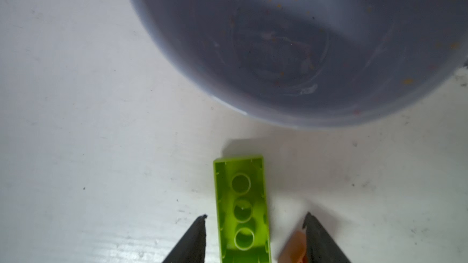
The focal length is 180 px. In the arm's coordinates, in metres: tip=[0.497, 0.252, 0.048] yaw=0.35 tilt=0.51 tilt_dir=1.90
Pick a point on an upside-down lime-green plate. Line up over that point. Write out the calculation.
Upside-down lime-green plate: at (241, 214)
Spot straight below the gripper: (255, 207)
Offset right in the picture ≈ -0.009 m
Offset up in the picture ≈ -0.004 m
Picture right, in the arm's axes = (cos(yaw), sin(yaw)) = (cos(0.35), sin(0.35)) = (0.939, 0.343)
Picture up, in the arm's axes = (-sin(yaw), cos(yaw)) = (-0.343, 0.939)
Move = offset right × picture right + offset up × picture up = -0.009 × (0.939, 0.343) + (-0.004) × (-0.343, 0.939) = (-0.007, -0.007) m
Target = tip + move = (0.497, 0.252) + (-0.007, -0.007) = (0.490, 0.245) m
Length of the move = √((-0.007)² + (-0.007)²) = 0.010 m
Lined up to begin with (within 0.02 m)? 0.010 < 0.02, so yes
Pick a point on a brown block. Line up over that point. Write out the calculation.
Brown block: at (290, 259)
Spot straight below the gripper: (255, 207)
Offset right in the picture ≈ 0.022 m
Offset up in the picture ≈ -0.029 m
Picture right, in the arm's axes = (cos(yaw), sin(yaw)) = (cos(0.35), sin(0.35)) = (0.939, 0.343)
Picture up, in the arm's axes = (-sin(yaw), cos(yaw)) = (-0.343, 0.939)
Move = offset right × picture right + offset up × picture up = 0.022 × (0.939, 0.343) + (-0.029) × (-0.343, 0.939) = (0.031, -0.020) m
Target = tip + move = (0.497, 0.252) + (0.031, -0.020) = (0.528, 0.232) m
Length of the move = √(0.031² + (-0.020)²) = 0.037 m
Lined up to begin with (within 0.02 m)? 0.037 ≥ 0.02, so no
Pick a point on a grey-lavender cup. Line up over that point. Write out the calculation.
Grey-lavender cup: at (306, 42)
Spot straight below the gripper: (255, 207)
Offset right in the picture ≈ 0.034 m
Offset up in the picture ≈ 0.100 m
Picture right, in the arm's axes = (cos(yaw), sin(yaw)) = (cos(0.35), sin(0.35)) = (0.939, 0.343)
Picture up, in the arm's axes = (-sin(yaw), cos(yaw)) = (-0.343, 0.939)
Move = offset right × picture right + offset up × picture up = 0.034 × (0.939, 0.343) + 0.100 × (-0.343, 0.939) = (-0.002, 0.106) m
Target = tip + move = (0.497, 0.252) + (-0.002, 0.106) = (0.495, 0.358) m
Length of the move = √((-0.002)² + 0.106²) = 0.106 m
Lined up to begin with (within 0.02 m)? 0.106 ≥ 0.02, so no
